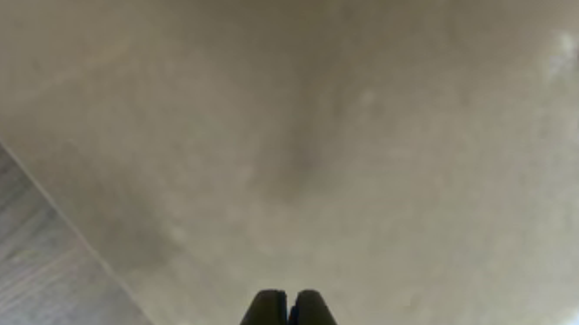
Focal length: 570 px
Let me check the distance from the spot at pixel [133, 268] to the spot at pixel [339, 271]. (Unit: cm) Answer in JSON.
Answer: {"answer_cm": 4.5}
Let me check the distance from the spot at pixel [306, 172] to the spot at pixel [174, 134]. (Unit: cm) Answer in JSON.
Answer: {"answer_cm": 3.0}
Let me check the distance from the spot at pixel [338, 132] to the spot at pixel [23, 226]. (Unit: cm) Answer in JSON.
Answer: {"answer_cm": 14.8}
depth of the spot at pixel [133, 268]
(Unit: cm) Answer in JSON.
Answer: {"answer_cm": 11.9}
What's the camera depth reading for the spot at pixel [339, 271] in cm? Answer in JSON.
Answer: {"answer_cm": 12.9}
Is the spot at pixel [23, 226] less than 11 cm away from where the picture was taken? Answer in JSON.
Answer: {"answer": false}
